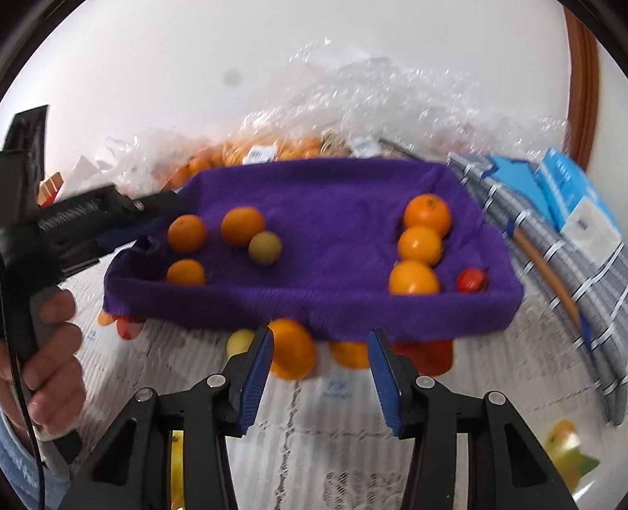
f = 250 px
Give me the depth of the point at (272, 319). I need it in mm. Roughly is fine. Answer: 145 mm.
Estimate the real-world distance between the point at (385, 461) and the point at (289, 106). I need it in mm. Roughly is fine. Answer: 460 mm.
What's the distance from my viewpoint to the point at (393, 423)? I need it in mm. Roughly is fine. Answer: 65 mm.
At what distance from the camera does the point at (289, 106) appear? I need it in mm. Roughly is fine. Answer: 368 mm.
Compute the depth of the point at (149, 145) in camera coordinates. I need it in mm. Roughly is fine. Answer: 277 mm.
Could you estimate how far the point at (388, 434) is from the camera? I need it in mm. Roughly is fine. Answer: 105 mm.
